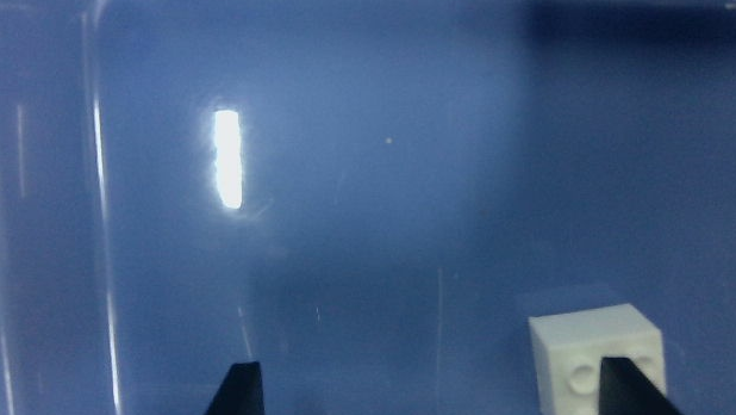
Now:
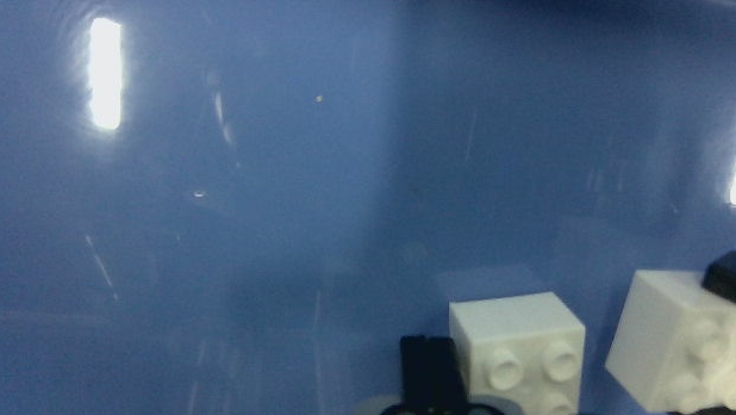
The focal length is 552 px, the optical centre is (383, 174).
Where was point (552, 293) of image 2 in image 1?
[629, 305]
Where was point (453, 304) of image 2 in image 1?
[532, 319]
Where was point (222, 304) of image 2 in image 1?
[326, 326]
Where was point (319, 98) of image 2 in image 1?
[389, 140]
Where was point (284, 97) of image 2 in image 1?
[363, 144]
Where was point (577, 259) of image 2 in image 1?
[651, 271]
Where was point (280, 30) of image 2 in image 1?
[356, 90]
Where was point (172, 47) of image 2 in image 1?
[274, 113]
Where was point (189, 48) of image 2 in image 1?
[287, 113]
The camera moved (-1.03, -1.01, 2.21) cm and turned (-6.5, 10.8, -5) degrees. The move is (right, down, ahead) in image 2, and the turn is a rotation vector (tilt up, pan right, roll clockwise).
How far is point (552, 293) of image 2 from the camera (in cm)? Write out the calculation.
In image 1: (629, 305)
Lens distortion: small
With the camera's turn undone = (629, 305) rotated by (6.5, -10.8, 5) degrees = (501, 249)
Shift in x = 501 - 552 = -51 px
Pixels from centre = 501 - 383 = 118 px
Depth = (focal length * move right - pixels from centre * move ahead) / shift = (552 * (-1.03) - 118 * 2.21) / (-51) = (-568.56 - 260.78) / (-51) = -829.34 / (-51) = 16.3 cm
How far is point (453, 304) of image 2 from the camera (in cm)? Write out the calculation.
In image 1: (532, 319)
Lens distortion: small
With the camera's turn undone = (532, 319) rotated by (6.5, -10.8, 5) degrees = (413, 258)
Shift in y = 258 - 304 = -46 px
Pixels from centre = 258 - 174 = 84 px
Depth = (focal length * move down - pixels from centre * move ahead) / shift = (552 * (-1.01) - 84 * 2.21) / (-46) = (-557.52 - 185.64) / (-46) = -743.16 / (-46) = 16.2 cm
